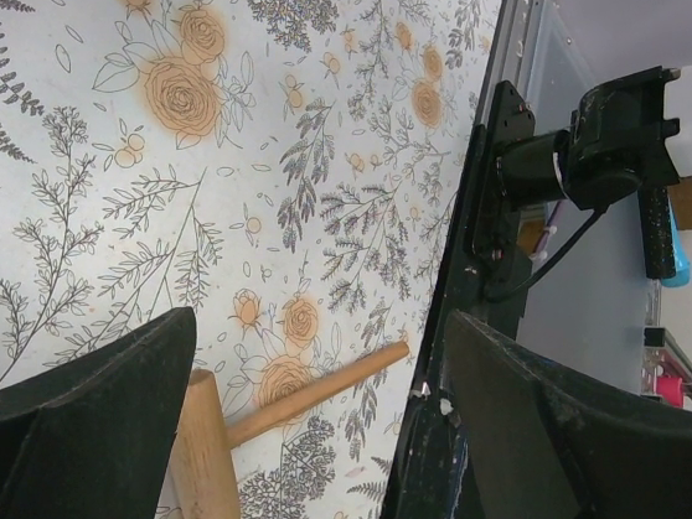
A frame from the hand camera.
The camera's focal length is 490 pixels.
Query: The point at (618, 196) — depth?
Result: That's 39.0 cm.
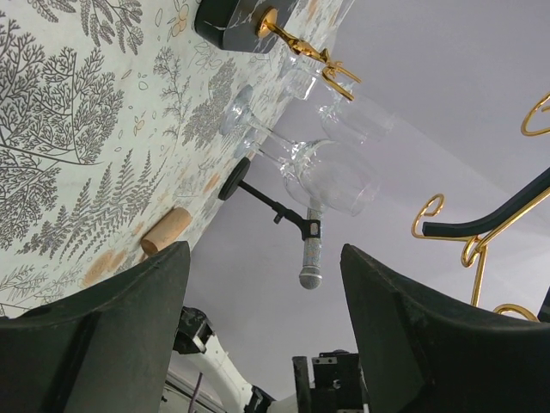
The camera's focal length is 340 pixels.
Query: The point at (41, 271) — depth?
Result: That's 21.1 cm.
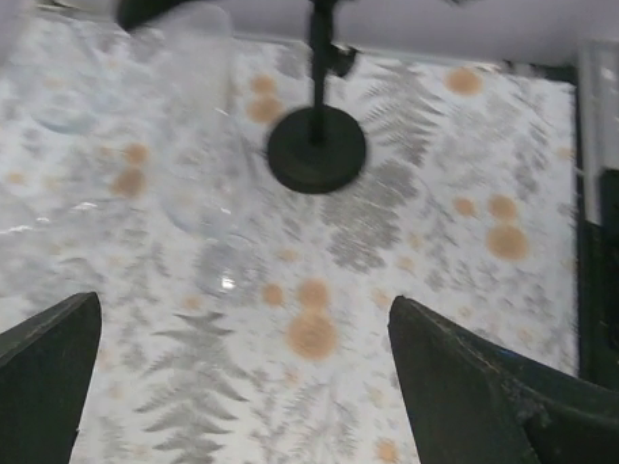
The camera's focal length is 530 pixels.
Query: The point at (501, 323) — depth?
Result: That's 51.4 cm.
